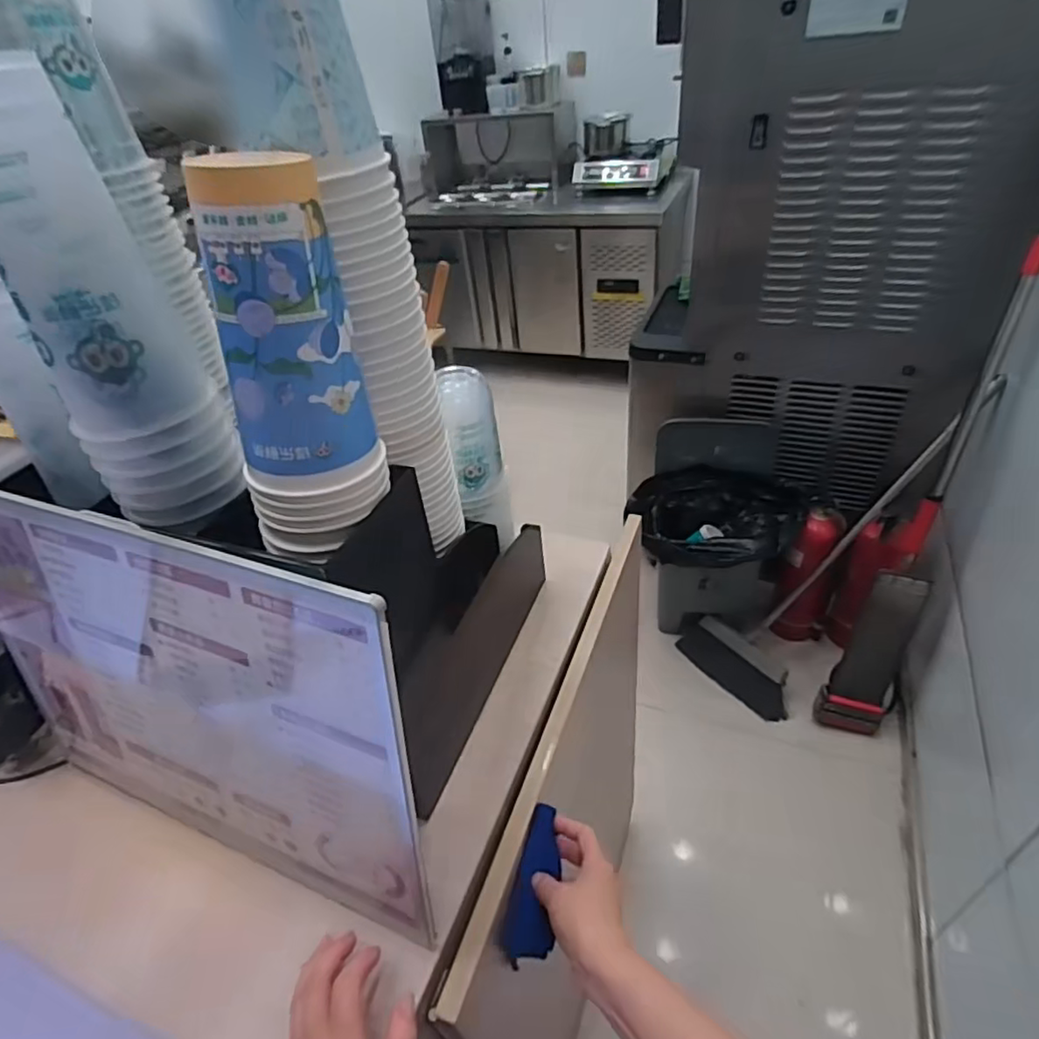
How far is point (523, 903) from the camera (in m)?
0.520
